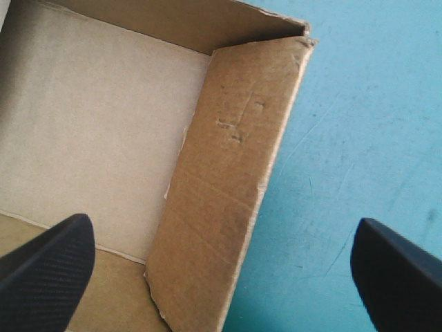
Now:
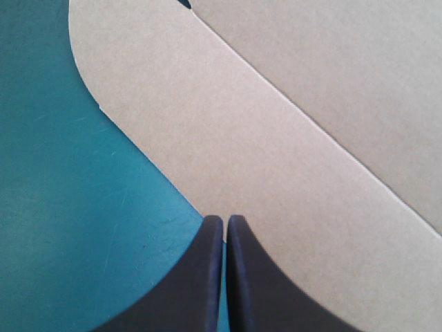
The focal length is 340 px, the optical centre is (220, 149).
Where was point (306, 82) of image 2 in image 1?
out of view
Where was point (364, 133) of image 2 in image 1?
out of view
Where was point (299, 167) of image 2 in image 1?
out of view
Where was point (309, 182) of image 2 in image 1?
out of view
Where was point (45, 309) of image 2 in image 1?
out of view
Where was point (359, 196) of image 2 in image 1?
out of view
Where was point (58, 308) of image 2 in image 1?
out of view
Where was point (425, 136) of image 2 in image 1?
out of view
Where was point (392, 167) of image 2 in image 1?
out of view
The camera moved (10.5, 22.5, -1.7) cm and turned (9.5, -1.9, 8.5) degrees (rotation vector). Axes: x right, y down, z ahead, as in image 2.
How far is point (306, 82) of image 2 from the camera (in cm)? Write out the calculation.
Match in image 1: out of view, so can't triangulate
Estimated depth ≈ 25.2 cm
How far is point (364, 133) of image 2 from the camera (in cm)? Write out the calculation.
Match in image 1: out of view, so can't triangulate
Estimated depth ≈ 24.1 cm
